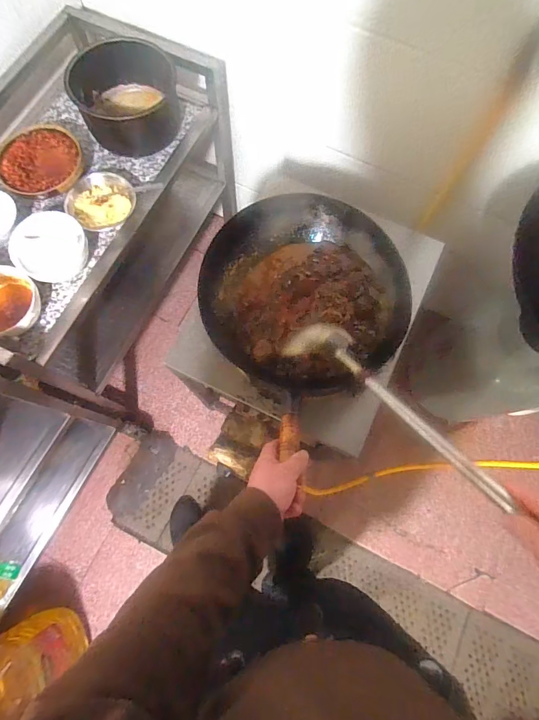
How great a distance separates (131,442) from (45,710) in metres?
1.096

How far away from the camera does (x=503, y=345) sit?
0.966 meters

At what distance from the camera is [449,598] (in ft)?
4.129

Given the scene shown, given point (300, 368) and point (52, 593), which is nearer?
point (300, 368)

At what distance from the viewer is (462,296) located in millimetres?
1043

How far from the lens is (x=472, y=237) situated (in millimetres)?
984

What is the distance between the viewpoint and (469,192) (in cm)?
95.3

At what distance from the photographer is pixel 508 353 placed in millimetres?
961

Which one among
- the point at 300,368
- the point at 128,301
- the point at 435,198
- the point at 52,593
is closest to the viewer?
the point at 300,368

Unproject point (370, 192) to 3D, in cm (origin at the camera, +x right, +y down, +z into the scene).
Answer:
(29.1, -48.2, 110.6)

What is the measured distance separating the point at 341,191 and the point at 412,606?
1.329 metres

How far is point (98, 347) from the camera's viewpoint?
1.056 metres

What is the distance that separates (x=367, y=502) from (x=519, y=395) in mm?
611

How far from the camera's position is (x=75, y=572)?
1230mm

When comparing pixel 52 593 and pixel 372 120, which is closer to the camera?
pixel 372 120

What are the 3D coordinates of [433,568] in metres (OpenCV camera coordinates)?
(0.549, 0.699, 1.286)

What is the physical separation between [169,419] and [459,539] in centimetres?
108.6

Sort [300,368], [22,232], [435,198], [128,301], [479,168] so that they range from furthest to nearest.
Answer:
[128,301] → [435,198] → [479,168] → [22,232] → [300,368]

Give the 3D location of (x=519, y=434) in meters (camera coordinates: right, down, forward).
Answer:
(0.887, 0.266, 1.360)

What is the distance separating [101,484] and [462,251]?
1.325 meters

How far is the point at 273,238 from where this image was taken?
784 millimetres

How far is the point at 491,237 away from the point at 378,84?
18.41 inches

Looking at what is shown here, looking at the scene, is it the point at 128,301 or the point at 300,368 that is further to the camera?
the point at 128,301
